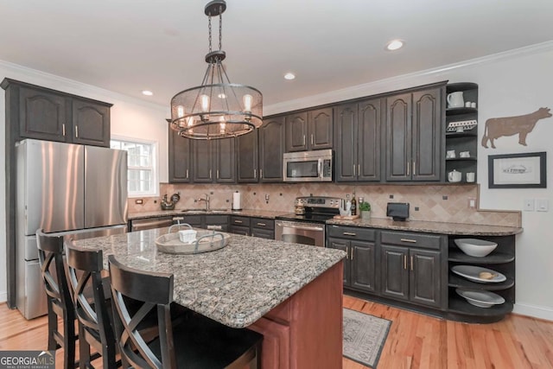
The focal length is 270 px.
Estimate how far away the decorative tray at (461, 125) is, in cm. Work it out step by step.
Edge pixels: (446, 127), (477, 124)
Actual size ≈ 35.1 cm
Size in pixels = sqrt((477 - 446)^2 + (127 - 124)^2) = 31 px
Depth = focal length * actual size / size in pixels = 270 * 35.1 / 31 = 305.7 cm
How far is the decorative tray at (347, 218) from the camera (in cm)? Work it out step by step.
Edge pixels: (333, 217), (359, 217)
Actual size ≈ 34.6 cm
Size in pixels = 359 - 333 = 26 px
Depth = focal length * actual size / size in pixels = 270 * 34.6 / 26 = 359.3 cm
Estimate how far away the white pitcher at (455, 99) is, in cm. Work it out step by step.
Edge pixels: (446, 100), (464, 100)
Actual size ≈ 19.4 cm
Size in pixels = 464 - 446 = 18 px
Depth = focal length * actual size / size in pixels = 270 * 19.4 / 18 = 291.0 cm
